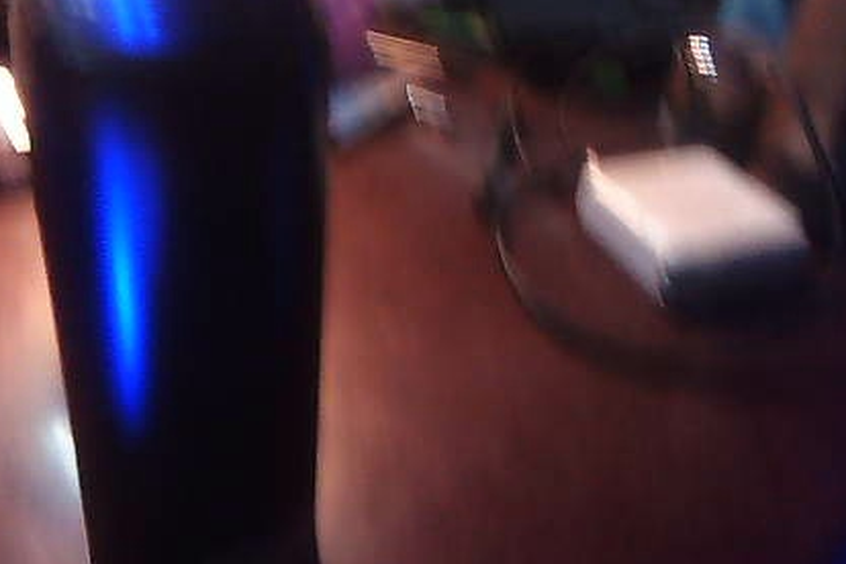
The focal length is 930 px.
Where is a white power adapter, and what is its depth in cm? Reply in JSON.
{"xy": [703, 236], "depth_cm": 41.0}
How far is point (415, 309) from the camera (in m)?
0.395
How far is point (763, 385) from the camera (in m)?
0.371
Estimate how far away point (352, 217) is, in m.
0.455
